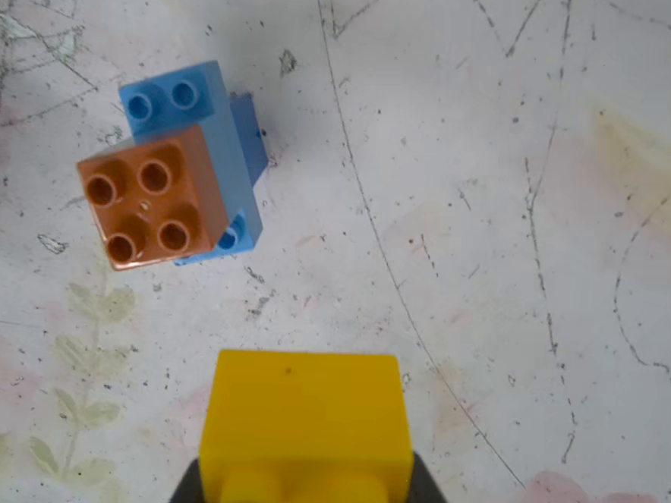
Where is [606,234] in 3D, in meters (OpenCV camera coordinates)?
(0.119, -0.008, 0.239)

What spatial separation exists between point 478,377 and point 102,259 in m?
0.20

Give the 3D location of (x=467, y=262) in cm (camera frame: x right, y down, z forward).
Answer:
(6.0, 0.3, 24.5)

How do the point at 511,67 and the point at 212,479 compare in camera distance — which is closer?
the point at 212,479

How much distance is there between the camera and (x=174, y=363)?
0.27 m

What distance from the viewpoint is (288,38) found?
210 mm

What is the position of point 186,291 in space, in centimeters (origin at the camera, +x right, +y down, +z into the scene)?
(-7.6, 1.8, 25.6)

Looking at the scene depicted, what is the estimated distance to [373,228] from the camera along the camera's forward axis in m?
0.24

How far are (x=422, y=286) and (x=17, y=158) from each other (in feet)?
0.67

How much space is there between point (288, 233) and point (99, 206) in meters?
0.12

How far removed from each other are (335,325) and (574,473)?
145mm

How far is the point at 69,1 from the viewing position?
0.21 metres

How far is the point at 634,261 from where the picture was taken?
9.55 inches

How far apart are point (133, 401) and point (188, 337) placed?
0.169 ft

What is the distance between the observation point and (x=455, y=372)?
0.27m

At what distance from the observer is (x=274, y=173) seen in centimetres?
23.2

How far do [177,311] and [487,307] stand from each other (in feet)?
0.50

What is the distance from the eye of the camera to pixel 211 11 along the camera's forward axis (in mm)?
207

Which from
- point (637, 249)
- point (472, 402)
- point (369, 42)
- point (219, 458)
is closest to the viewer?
point (219, 458)

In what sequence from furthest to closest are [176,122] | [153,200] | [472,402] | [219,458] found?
[472,402] > [176,122] > [153,200] > [219,458]

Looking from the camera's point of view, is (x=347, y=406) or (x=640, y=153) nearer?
(x=347, y=406)

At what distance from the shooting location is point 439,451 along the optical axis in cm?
28.6

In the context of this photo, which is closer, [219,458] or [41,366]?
[219,458]
